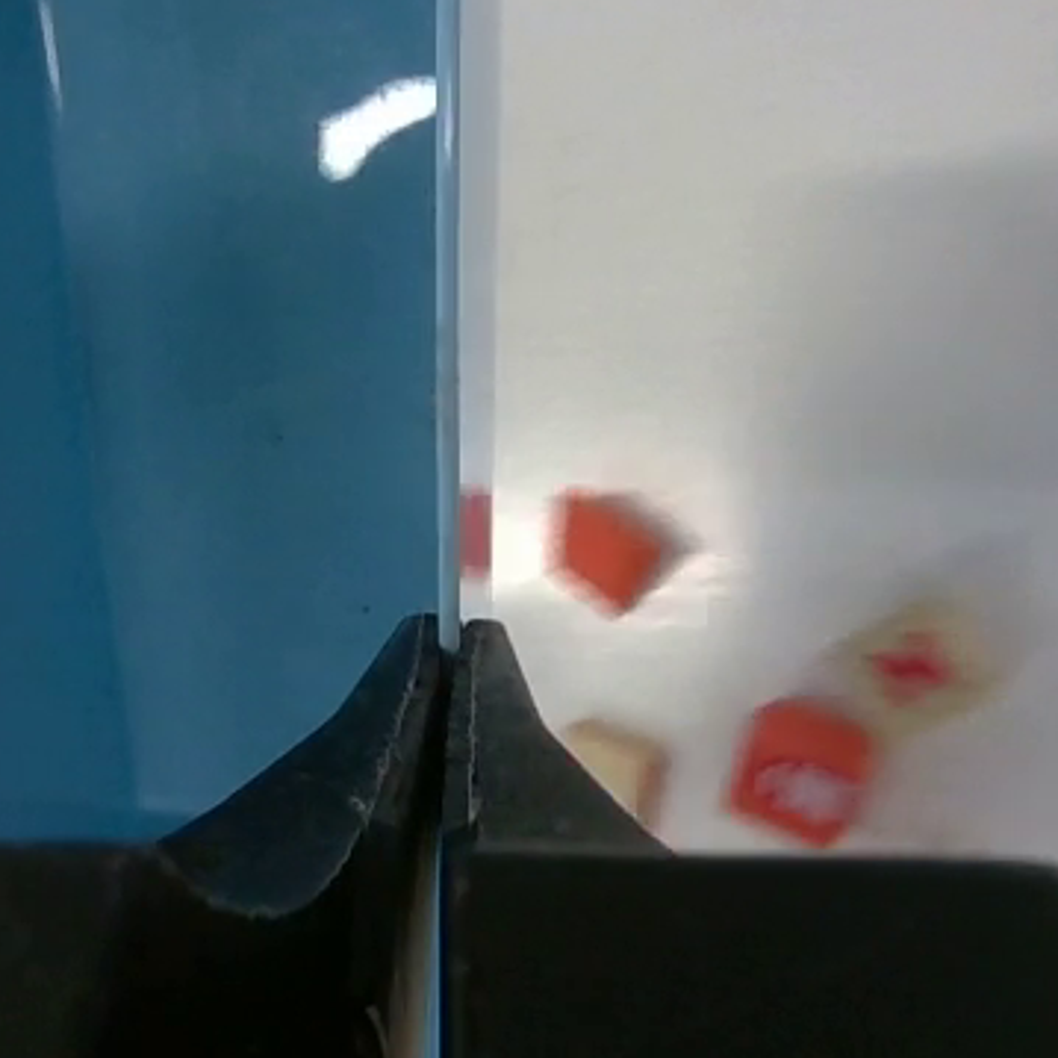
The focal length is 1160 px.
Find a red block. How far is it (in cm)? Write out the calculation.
Position in the image: (808, 758)
Edge pixels: (782, 829), (828, 704)
Size in the image = √((828 − 782)² + (829 − 704)²) = 133 px
Physical size ≈ 3.5 cm
Distance from the camera = focal length × physical size / size in the image = 1160 × 3.5 / 133 = 30.5 cm
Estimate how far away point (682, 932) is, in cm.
3.2
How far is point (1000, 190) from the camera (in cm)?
31.2
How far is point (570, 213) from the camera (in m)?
0.375
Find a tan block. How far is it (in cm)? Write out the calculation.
Position in the image: (626, 758)
Edge pixels: (588, 719), (658, 795)
Size in the image = √((658 − 588)² + (795 − 719)²) = 103 px
Physical size ≈ 3.1 cm
Distance from the camera = focal length × physical size / size in the image = 1160 × 3.1 / 103 = 34.9 cm
